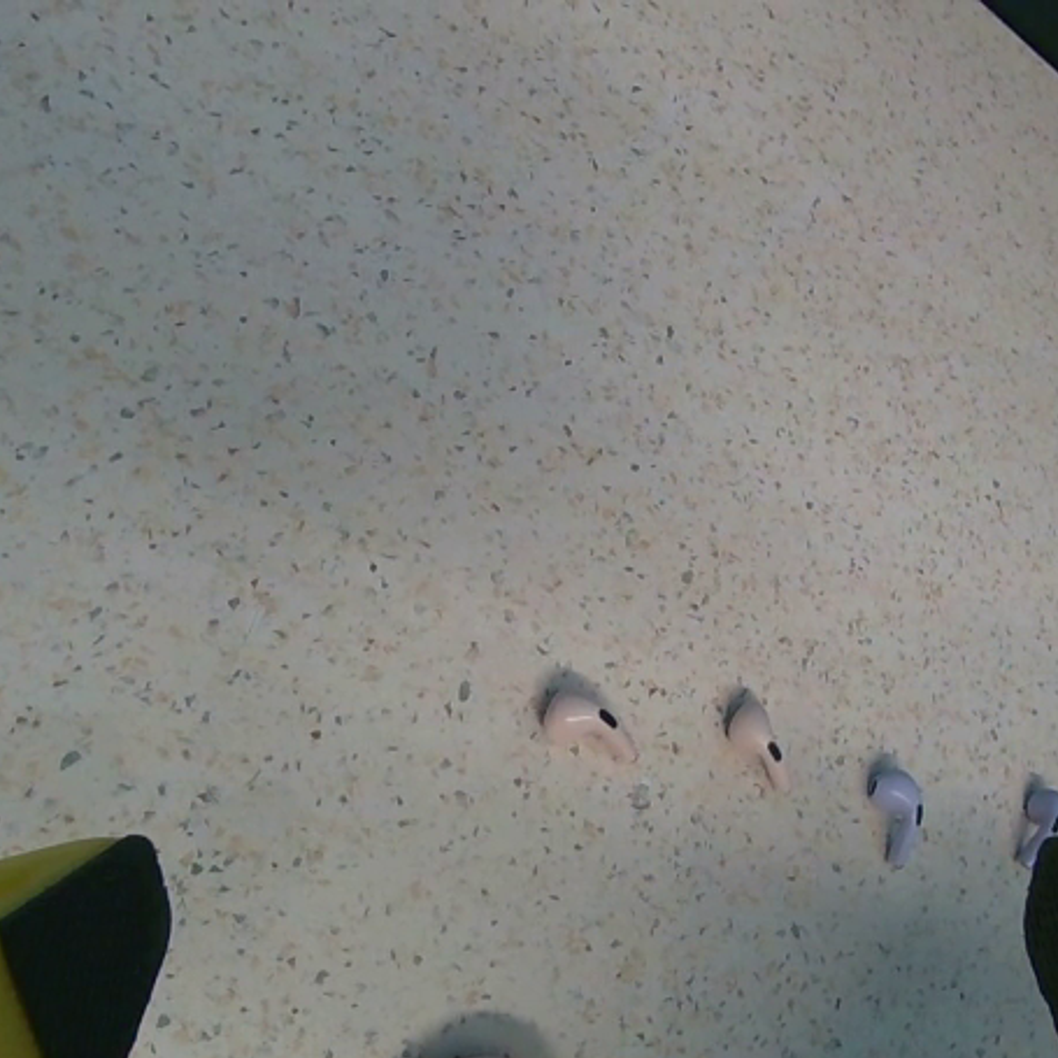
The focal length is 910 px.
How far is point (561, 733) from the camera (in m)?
0.256
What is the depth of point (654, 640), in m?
0.282
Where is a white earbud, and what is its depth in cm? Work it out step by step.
Pixel: (575, 719)
Edges: (547, 714), (628, 735)
Size in the image = √((628 − 547)² + (735 − 714)²) = 84 px
Physical size ≈ 2.5 cm
Distance from the camera = focal length × physical size ÷ size in the image = 910 × 2.5 ÷ 84 = 27.1 cm
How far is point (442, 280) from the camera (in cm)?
26.8
